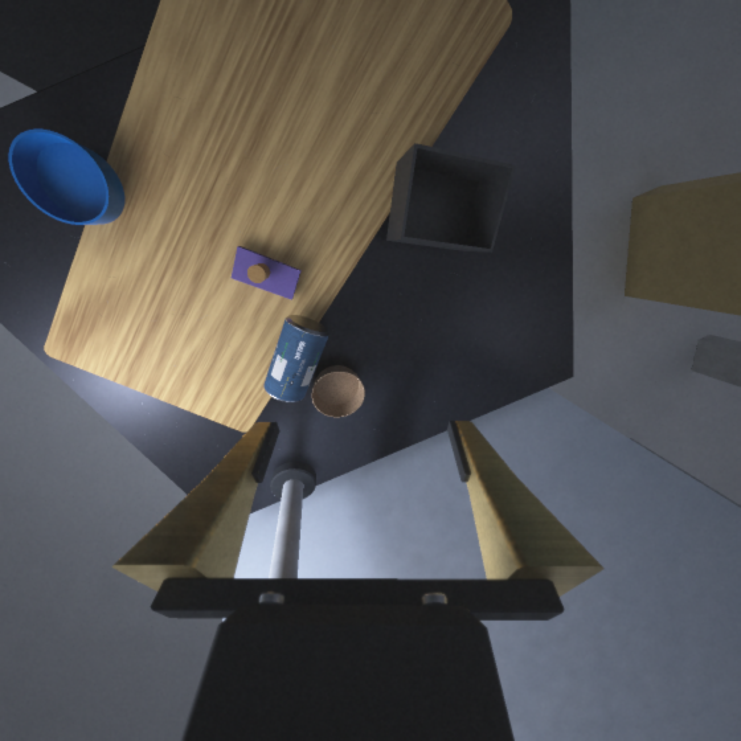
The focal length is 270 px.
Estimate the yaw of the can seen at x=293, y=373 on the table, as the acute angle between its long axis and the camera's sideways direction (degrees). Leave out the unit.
66
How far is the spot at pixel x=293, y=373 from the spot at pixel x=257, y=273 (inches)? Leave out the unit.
6
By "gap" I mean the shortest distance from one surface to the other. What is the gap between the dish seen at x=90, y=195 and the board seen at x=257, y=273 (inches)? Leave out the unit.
5
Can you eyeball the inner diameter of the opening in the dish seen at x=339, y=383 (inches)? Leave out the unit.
3
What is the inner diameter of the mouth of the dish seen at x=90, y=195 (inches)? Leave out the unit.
3
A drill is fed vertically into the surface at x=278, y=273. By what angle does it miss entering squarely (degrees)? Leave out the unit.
0
